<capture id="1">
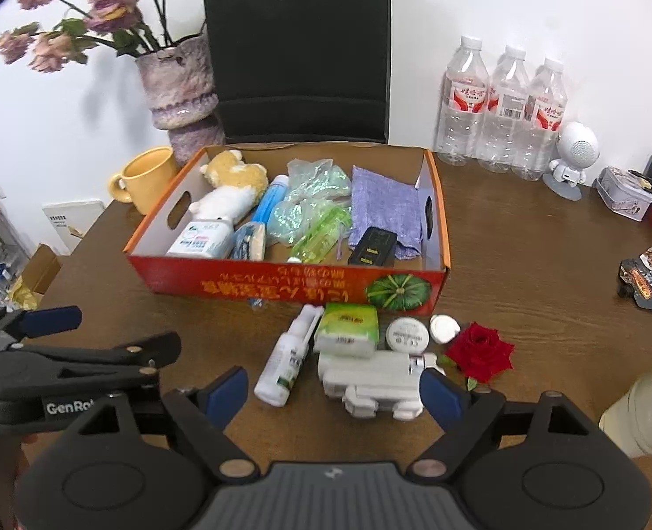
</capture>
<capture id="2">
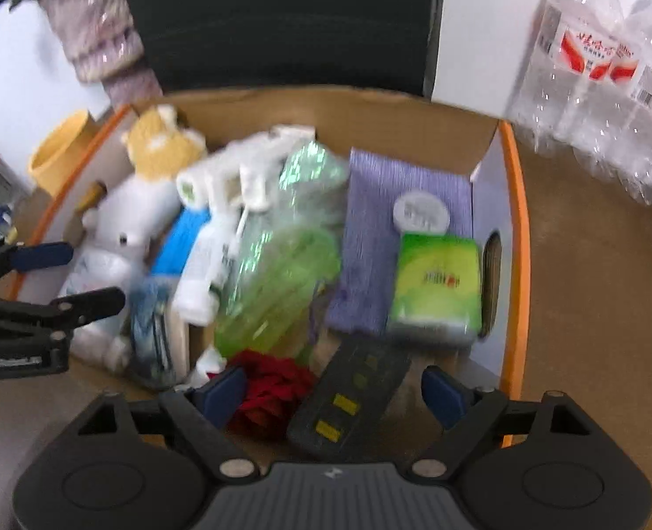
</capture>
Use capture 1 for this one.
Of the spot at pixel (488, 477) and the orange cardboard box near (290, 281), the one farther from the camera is the orange cardboard box near (290, 281).
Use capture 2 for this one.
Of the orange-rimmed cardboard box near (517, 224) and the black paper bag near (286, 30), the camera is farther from the black paper bag.
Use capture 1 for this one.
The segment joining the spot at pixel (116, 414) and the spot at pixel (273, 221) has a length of 30.9 centimetres.
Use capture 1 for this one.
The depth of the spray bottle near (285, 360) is 26.1 centimetres.
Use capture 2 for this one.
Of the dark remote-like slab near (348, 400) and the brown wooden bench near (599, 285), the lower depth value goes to the dark remote-like slab.
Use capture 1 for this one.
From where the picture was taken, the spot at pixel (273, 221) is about 36.3 centimetres away.
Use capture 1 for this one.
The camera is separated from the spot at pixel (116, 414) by 6.6 centimetres.
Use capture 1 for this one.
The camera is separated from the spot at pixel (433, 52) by 41.6 centimetres.
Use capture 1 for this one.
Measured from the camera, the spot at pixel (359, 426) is 24.5 centimetres away.
